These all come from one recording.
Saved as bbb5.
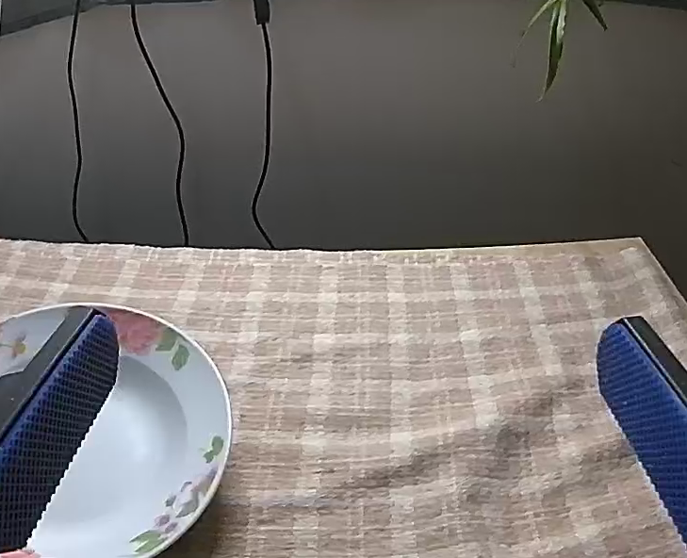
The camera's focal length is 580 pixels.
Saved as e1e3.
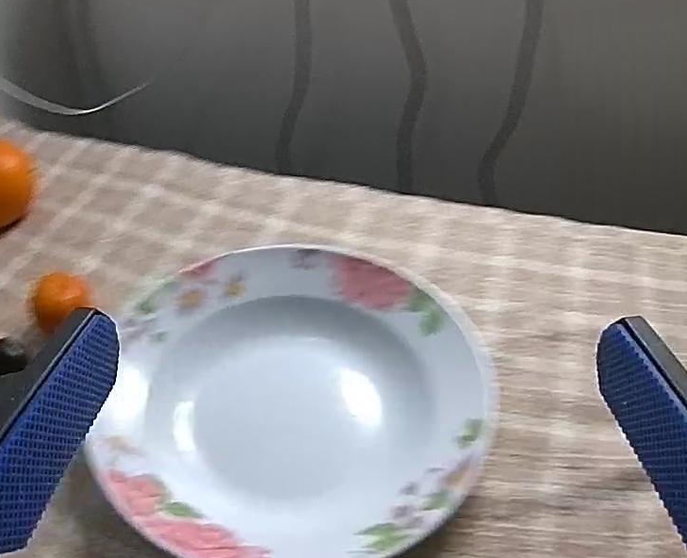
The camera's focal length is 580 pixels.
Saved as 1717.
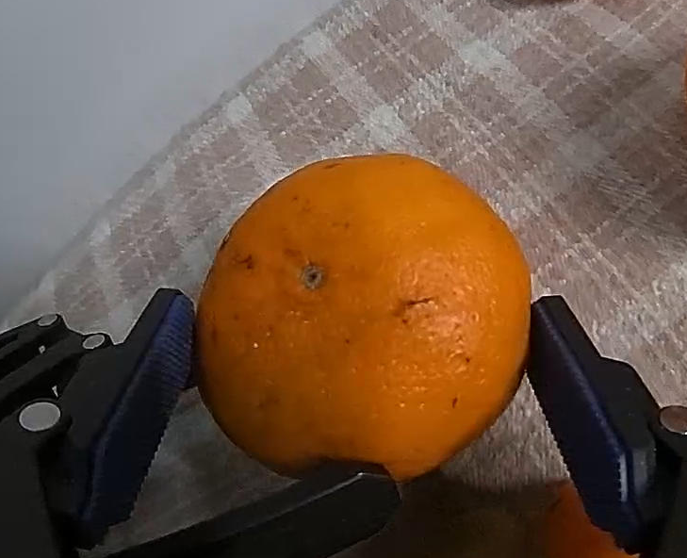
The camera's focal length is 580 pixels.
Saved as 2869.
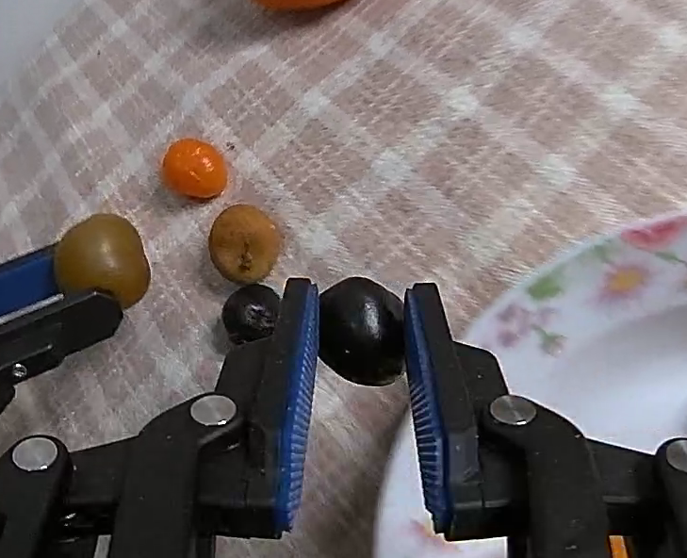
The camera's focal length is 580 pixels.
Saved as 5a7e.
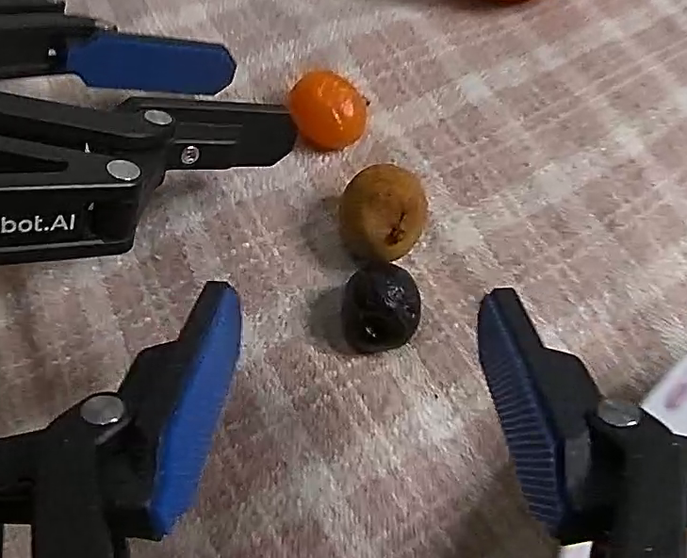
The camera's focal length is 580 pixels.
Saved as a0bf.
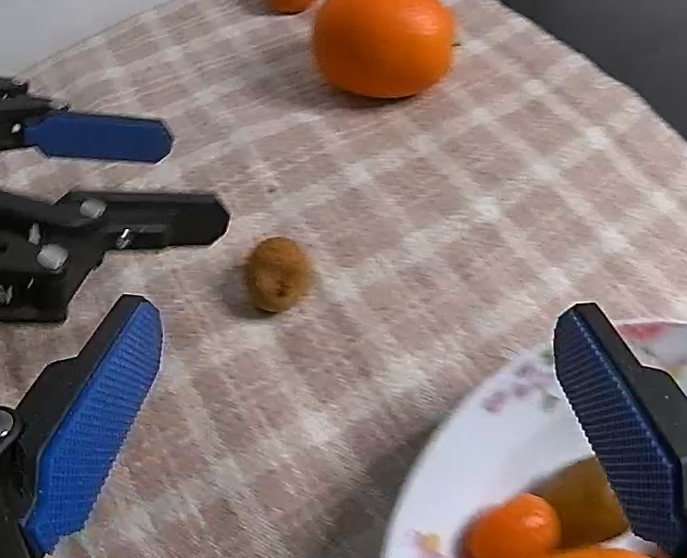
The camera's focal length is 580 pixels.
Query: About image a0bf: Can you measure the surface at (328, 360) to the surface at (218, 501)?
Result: 2.8 inches
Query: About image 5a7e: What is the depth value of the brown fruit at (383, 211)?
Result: 6.6 inches
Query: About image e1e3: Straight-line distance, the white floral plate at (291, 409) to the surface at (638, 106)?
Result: 14.5 inches
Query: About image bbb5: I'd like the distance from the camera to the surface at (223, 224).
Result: 22.4 inches
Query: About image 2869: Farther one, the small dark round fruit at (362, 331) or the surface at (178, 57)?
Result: the surface at (178, 57)
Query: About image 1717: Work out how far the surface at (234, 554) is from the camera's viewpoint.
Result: 3.4 inches
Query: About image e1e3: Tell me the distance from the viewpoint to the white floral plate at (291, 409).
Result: 10.8 inches
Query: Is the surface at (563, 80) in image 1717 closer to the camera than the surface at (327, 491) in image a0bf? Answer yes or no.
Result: yes
